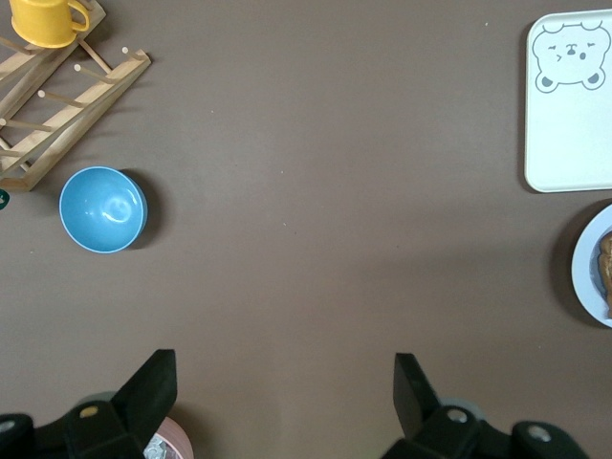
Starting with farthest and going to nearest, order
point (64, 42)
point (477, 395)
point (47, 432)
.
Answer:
point (477, 395) → point (64, 42) → point (47, 432)

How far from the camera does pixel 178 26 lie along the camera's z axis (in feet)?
1.908

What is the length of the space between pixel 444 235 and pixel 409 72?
0.266 meters

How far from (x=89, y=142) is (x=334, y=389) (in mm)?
589

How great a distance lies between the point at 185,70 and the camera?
589 millimetres

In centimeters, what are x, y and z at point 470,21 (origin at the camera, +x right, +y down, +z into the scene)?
(25.0, -32.8, 56.7)

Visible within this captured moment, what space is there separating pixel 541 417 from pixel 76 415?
0.766 meters

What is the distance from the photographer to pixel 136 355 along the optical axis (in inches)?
25.69

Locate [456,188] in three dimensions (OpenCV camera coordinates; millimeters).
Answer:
(239, -73, 599)

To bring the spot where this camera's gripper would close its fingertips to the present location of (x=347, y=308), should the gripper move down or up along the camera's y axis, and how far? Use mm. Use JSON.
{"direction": "down", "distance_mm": 64}

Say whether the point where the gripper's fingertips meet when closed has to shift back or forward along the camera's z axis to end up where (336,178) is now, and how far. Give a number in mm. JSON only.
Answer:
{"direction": "forward", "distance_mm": 438}

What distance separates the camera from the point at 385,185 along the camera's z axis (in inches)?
23.68

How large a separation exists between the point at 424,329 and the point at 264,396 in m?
0.303

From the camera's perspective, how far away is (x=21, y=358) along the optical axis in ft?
2.166

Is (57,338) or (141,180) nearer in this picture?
(141,180)

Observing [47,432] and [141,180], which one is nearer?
[47,432]

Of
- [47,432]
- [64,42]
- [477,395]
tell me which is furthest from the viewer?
[477,395]

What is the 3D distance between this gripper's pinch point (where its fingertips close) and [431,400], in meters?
0.069

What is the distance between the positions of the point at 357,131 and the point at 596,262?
0.434 m

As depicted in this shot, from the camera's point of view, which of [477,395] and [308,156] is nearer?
[308,156]

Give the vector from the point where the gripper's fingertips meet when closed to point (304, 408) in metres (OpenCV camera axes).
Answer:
(0.002, 0.248, 0.490)

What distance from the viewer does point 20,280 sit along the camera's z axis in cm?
64.2

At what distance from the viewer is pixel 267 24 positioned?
577 millimetres

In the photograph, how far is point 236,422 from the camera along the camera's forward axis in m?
0.662

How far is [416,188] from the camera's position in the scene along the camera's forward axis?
60.1 cm

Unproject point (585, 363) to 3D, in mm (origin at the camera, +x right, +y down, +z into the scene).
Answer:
(473, 223, 628)

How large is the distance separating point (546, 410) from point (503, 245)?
306 millimetres
